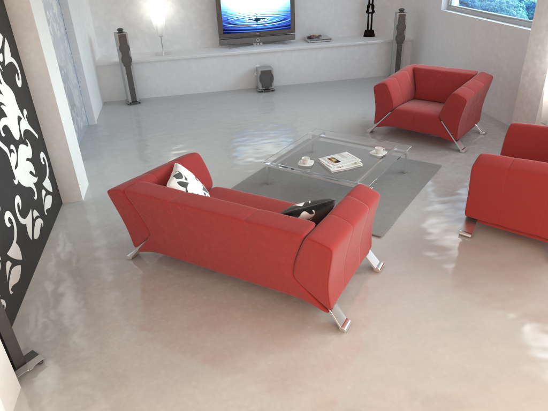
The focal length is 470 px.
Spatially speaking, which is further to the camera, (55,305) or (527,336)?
(55,305)

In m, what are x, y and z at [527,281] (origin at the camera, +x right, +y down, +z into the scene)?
(1.85, 0.55, 3.46)

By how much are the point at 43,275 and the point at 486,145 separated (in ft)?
16.3

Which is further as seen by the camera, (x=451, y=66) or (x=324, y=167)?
(x=451, y=66)

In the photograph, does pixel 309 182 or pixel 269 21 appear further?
pixel 269 21

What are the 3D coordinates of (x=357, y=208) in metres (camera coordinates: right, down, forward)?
(0.55, 0.02, 3.13)

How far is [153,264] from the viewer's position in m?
3.84

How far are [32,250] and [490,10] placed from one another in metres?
6.39

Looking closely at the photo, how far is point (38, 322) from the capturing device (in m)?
3.29

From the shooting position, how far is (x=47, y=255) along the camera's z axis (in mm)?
4020

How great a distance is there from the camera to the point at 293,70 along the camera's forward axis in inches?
331

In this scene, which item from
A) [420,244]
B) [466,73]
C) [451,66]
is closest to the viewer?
[420,244]

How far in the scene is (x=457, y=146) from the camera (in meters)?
5.55

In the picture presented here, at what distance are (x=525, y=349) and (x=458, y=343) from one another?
1.28ft

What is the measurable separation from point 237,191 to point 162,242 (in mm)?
821

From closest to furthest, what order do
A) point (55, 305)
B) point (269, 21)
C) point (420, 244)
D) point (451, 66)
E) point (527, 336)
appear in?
1. point (527, 336)
2. point (55, 305)
3. point (420, 244)
4. point (451, 66)
5. point (269, 21)

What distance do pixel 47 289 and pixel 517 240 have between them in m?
3.76

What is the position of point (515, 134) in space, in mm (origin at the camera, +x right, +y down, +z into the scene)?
(2222, -657, 4364)

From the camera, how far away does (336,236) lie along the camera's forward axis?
281cm

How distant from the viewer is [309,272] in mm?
2926

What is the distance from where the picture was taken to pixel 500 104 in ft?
20.9

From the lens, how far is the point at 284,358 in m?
2.91

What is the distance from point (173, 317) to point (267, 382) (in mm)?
875
